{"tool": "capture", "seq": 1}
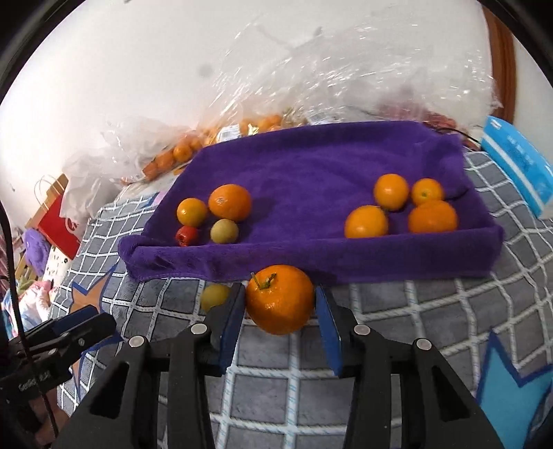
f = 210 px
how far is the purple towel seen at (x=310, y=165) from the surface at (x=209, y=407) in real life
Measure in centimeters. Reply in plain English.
The surface at (x=209, y=407) and the purple towel seen at (x=310, y=165) are 26.3 centimeters apart.
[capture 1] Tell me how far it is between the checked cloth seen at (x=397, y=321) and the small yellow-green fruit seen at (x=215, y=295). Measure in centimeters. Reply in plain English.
As the crow flies, the checked cloth seen at (x=397, y=321) to the small yellow-green fruit seen at (x=215, y=295) is 12.7 centimeters.
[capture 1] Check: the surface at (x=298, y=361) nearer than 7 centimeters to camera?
no
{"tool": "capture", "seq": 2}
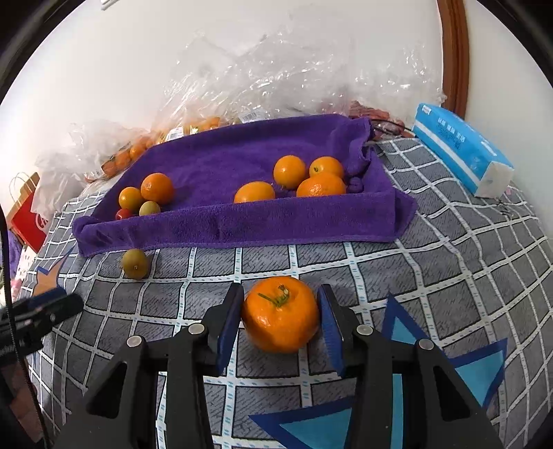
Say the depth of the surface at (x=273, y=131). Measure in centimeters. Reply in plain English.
The image puts the surface at (x=273, y=131) at a depth of 28.9 centimeters.
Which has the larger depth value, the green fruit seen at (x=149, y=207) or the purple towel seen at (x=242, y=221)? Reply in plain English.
Of the green fruit seen at (x=149, y=207) and the purple towel seen at (x=242, y=221), the one with the larger depth is the green fruit.
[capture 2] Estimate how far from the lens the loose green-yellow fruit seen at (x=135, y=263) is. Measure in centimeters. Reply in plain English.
The image puts the loose green-yellow fruit seen at (x=135, y=263) at a depth of 14.9 centimeters.
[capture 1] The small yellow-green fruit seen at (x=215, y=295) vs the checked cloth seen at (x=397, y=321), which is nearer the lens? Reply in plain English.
Comparing how far the small yellow-green fruit seen at (x=215, y=295) and the checked cloth seen at (x=397, y=321) are from the camera, the nearer is the checked cloth.
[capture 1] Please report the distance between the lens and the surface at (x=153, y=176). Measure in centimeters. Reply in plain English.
The surface at (x=153, y=176) lies at roughly 36.6 centimeters from the camera.
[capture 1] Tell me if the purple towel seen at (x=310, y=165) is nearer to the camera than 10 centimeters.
no
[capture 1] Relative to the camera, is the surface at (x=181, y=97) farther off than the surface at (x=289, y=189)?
yes
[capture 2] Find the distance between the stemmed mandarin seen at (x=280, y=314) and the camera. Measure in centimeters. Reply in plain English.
From where the picture was taken, the stemmed mandarin seen at (x=280, y=314) is about 9.7 centimeters away.
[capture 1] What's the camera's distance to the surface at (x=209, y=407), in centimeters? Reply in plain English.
The camera depth at the surface at (x=209, y=407) is 10.2 centimeters.
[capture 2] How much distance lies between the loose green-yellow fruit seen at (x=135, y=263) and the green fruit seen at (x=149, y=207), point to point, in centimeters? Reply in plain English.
Measured point to point, the loose green-yellow fruit seen at (x=135, y=263) and the green fruit seen at (x=149, y=207) are 7.1 centimeters apart.
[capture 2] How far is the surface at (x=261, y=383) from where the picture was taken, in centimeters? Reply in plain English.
The distance from the camera to the surface at (x=261, y=383) is 9.8 centimeters.
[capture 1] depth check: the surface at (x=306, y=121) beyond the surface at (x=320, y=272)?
yes
